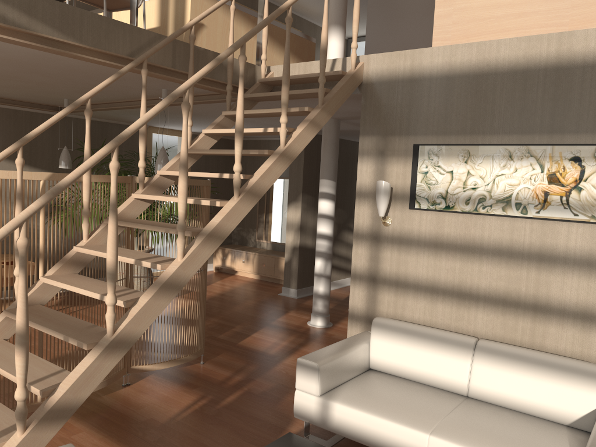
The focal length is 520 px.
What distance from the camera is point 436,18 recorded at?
3.95 meters

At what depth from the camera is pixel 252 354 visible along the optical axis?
4.93 metres

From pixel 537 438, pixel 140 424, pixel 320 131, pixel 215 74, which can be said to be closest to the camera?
pixel 537 438

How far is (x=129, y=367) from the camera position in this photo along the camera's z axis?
13.3 ft

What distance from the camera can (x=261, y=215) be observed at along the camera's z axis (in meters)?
9.19

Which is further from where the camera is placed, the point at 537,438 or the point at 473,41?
the point at 473,41

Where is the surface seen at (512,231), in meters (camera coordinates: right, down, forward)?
(1.45, 0.06, 3.49)

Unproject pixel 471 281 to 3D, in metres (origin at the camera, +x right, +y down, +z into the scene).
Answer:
(1.23, 0.41, 3.66)

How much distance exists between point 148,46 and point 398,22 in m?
5.17

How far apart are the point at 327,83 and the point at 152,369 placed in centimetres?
274

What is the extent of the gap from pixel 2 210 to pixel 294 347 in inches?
159

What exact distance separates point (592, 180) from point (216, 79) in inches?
114

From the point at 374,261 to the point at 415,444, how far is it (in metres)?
1.63

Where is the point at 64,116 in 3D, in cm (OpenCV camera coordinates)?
(-143, -66, 316)

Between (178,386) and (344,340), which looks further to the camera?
(178,386)

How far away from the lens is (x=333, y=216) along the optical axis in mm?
5951

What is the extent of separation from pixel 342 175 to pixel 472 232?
461 cm

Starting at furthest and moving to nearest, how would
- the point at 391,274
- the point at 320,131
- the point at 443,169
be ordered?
the point at 320,131, the point at 391,274, the point at 443,169

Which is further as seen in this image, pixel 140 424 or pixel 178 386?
pixel 178 386

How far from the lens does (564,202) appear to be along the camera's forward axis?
10.8 feet

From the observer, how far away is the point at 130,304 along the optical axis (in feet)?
8.62

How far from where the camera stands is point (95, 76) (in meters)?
4.45

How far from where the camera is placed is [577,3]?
3384 millimetres
